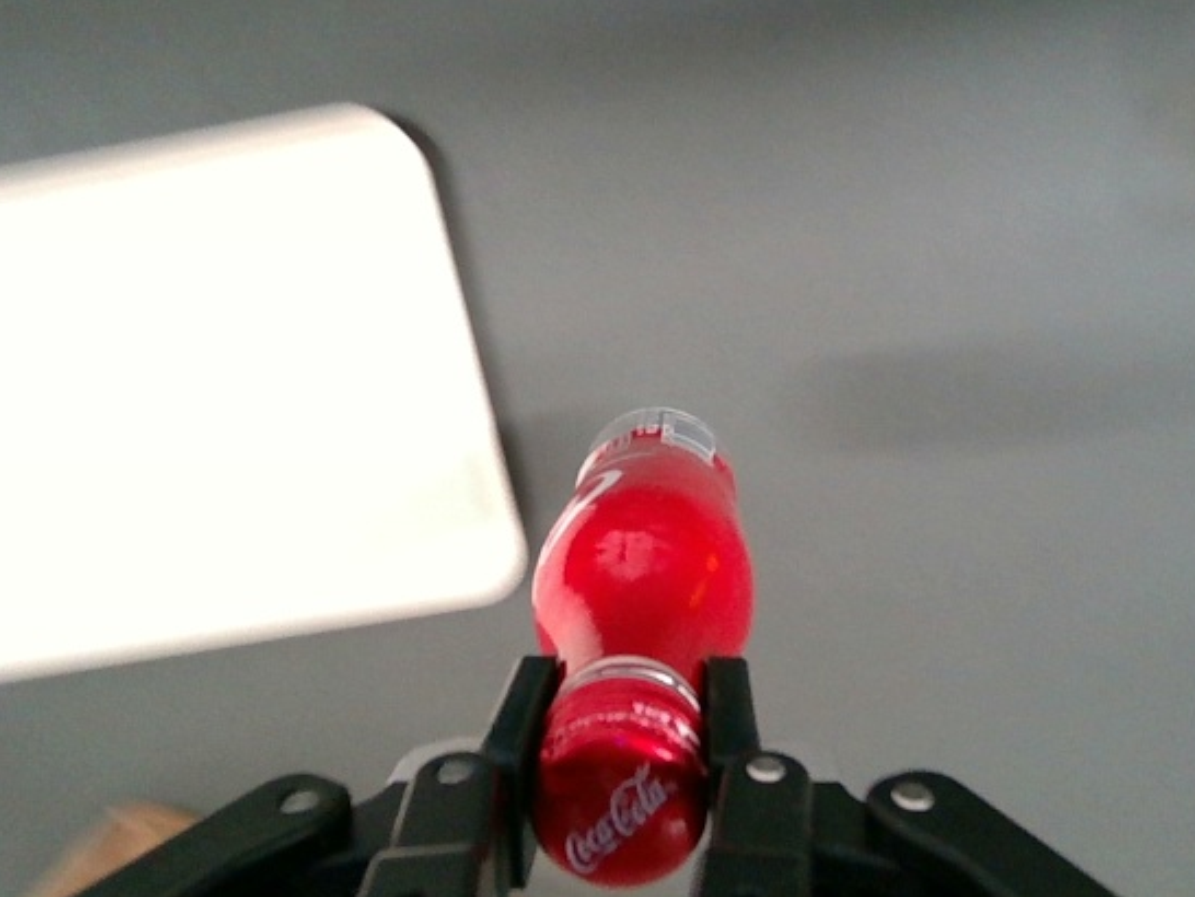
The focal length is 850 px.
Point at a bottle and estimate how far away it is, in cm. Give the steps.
Position in the image: (642, 585)
Edges: (543, 647), (743, 647)
Apparent span = 743 − 543 = 200 px
Physical span ≈ 3.9 cm
Depth = focal length × physical span ÷ apparent span = 850 × 3.9 ÷ 200 = 16.6 cm
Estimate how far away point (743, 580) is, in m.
0.176
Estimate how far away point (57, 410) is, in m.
0.447
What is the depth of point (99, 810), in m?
0.523
